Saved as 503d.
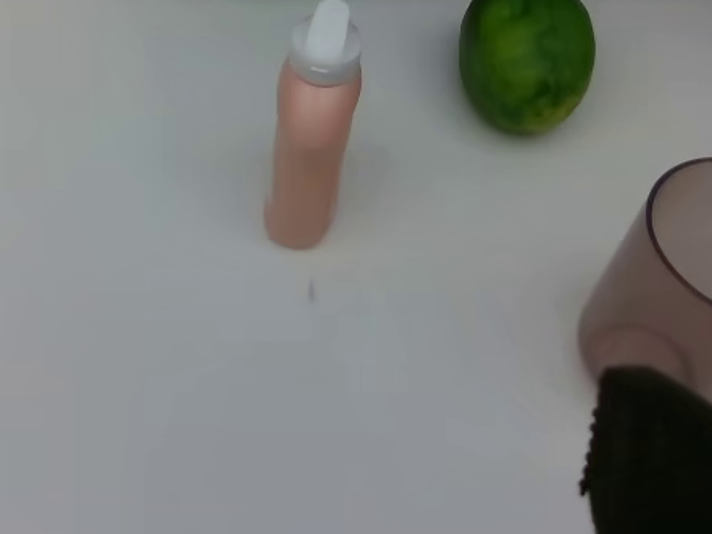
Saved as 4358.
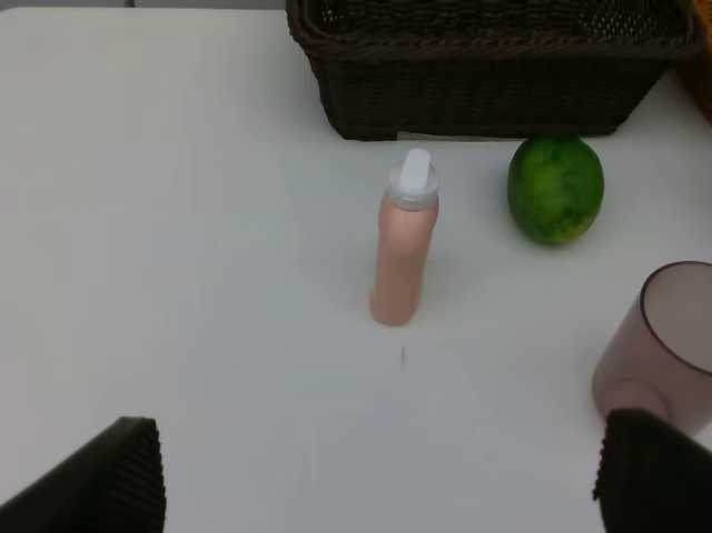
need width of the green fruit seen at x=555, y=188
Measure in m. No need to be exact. roughly 0.06 m
